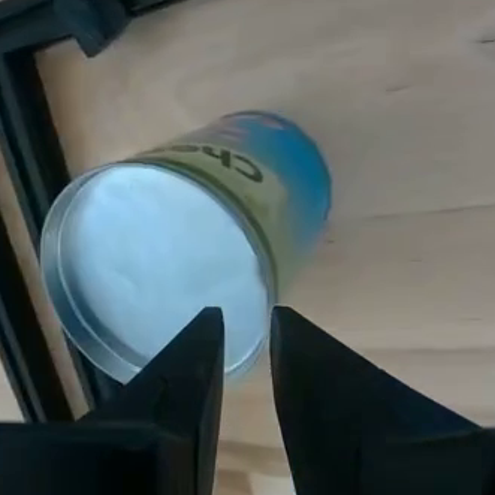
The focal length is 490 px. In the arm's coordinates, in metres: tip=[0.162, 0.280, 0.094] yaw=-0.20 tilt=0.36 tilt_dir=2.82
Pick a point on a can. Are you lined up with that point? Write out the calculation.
Can: at (183, 232)
Going straight down, the gripper lands at: (257, 304)
Gap right in the picture ≈ -0.020 m
Gap up in the picture ≈ 0.016 m
Picture right, in the arm's axes = (cos(yaw), sin(yaw)) = (cos(-0.20), sin(-0.20)) = (0.980, -0.199)
Picture up, in the arm's axes = (-sin(yaw), cos(yaw)) = (0.199, 0.980)
Move = gap right · picture right + gap up · picture up = -0.020 · (0.980, -0.199) + 0.016 · (0.199, 0.980) = (-0.016, 0.020) m
New position = tip + move = (0.162, 0.280) + (-0.016, 0.020) = (0.146, 0.300) m
Length of the move = √((-0.016)² + 0.020²) = 0.026 m
Lined up (within 0.02 m)? 0.026 ≥ 0.02, so no
